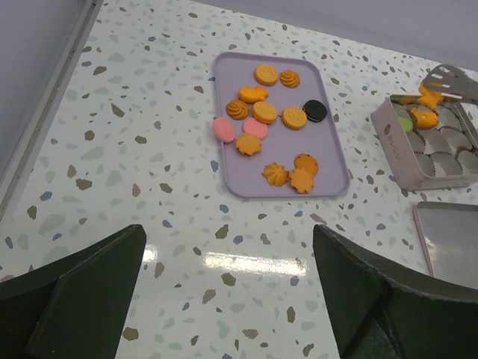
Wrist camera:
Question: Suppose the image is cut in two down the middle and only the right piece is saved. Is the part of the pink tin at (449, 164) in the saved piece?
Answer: yes

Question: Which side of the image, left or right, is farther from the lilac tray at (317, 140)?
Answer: left

